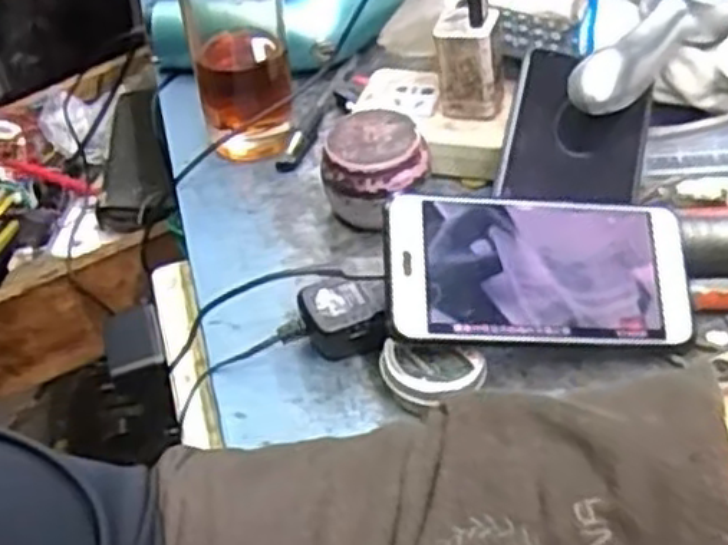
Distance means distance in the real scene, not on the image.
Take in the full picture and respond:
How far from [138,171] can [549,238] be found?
16.73 inches

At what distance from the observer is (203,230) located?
59.7 cm

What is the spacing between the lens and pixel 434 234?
1.579 ft

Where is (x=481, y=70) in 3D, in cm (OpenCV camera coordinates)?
(6.8, -11.7, 56.4)

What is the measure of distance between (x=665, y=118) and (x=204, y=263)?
29.3 centimetres

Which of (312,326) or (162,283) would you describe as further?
(162,283)

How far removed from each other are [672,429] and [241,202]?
14.89 inches

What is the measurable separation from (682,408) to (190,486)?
16.6 cm

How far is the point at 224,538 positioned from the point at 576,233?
26.0 centimetres

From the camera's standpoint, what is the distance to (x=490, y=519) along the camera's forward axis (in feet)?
0.948

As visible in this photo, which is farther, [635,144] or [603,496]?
[635,144]

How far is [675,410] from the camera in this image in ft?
0.913

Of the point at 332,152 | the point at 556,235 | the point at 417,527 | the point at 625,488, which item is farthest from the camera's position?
the point at 332,152

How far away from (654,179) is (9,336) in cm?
49.4

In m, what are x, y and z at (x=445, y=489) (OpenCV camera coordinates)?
(0.025, 0.067, 0.298)

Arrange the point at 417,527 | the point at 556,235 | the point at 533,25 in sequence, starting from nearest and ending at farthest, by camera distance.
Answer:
the point at 417,527, the point at 556,235, the point at 533,25

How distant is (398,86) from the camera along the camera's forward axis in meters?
0.629

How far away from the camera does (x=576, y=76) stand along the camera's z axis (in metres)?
0.550

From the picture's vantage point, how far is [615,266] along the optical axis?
0.492 meters

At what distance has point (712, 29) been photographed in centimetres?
59.0

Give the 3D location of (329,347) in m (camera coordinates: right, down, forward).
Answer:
(-0.018, 0.039, 0.493)

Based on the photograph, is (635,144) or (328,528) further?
(635,144)

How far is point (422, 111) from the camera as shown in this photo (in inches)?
24.10
